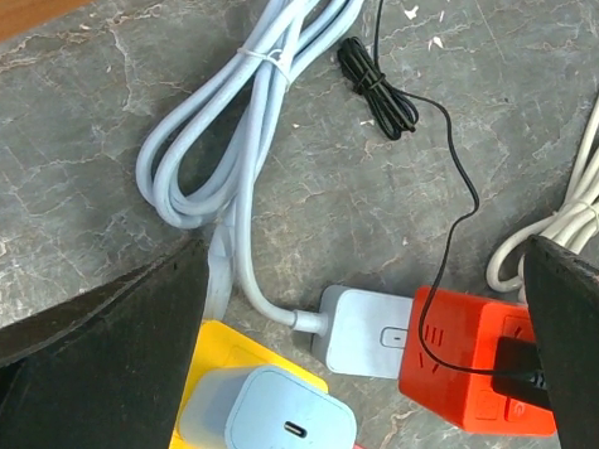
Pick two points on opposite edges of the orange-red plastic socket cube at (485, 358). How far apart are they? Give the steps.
Real size ≈ 5.9 cm
Edges: (472, 431), (496, 301)
Size in the image = √((496 - 472)² + (431 - 301)²) = 132 px
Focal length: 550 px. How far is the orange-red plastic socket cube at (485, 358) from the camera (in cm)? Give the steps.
Distance from the camera = focal length × real size / size in the image = 550 × 5.9 / 132 = 24.6 cm
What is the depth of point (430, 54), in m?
0.345
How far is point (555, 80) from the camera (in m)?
0.392
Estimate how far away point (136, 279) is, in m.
0.111
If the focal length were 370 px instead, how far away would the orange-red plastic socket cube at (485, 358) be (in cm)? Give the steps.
Distance from the camera = focal length × real size / size in the image = 370 × 5.9 / 132 = 16.5 cm
